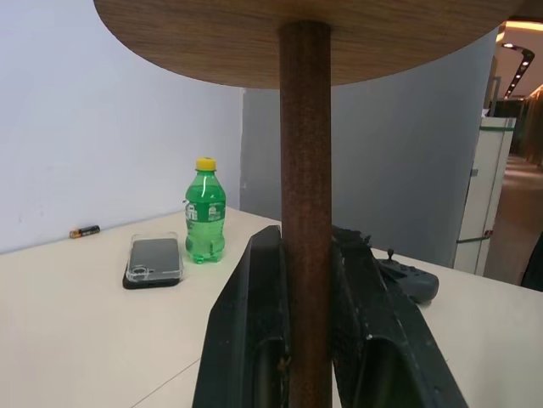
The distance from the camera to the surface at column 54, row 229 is 0.591 m.
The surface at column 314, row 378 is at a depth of 0.079 m.
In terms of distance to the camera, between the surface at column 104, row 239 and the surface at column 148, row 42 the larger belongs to the surface at column 104, row 239.
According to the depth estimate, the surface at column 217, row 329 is 0.062 m from the camera.
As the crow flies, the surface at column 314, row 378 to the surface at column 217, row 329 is 0.032 m.
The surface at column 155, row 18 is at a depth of 0.079 m.
